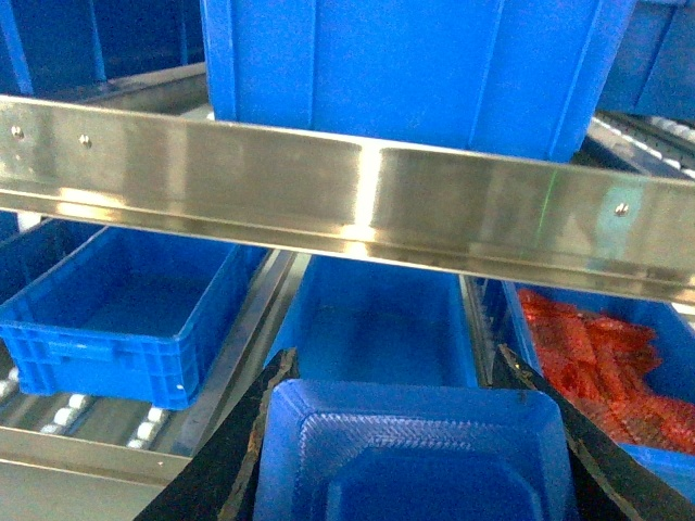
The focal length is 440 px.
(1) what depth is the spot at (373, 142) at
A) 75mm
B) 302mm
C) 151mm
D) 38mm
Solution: B
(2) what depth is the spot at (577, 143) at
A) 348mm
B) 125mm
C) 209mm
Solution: A
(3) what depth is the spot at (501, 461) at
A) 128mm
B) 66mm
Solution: B
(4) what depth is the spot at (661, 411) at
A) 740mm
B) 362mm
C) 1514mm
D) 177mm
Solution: A
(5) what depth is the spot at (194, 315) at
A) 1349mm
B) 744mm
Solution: B
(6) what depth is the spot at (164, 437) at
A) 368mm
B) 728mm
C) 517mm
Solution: B
